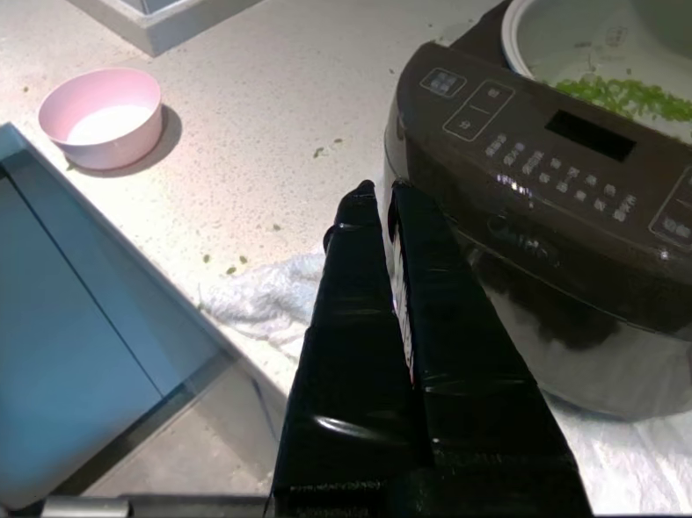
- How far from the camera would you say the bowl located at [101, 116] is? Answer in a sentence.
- Along the camera's viewing axis, the bowl located at [101, 116] is 60.1 cm out.
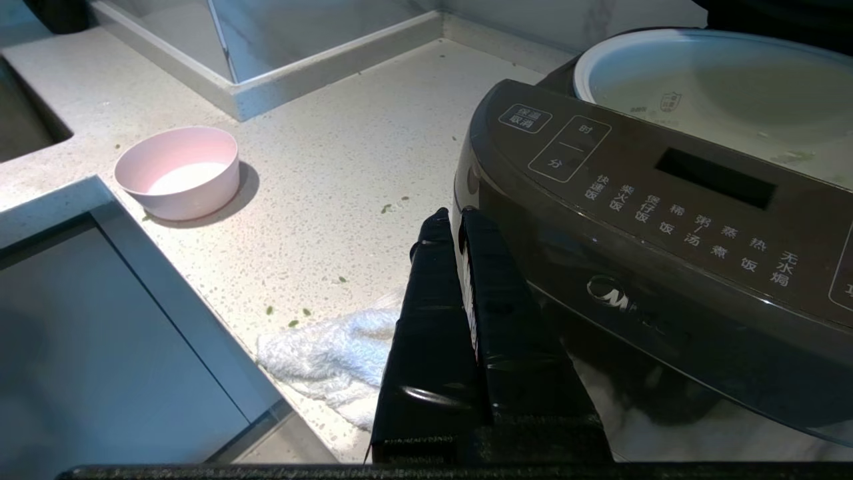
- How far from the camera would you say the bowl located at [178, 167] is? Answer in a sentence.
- Along the camera's viewing axis, the bowl located at [178, 167] is 48.4 cm out.
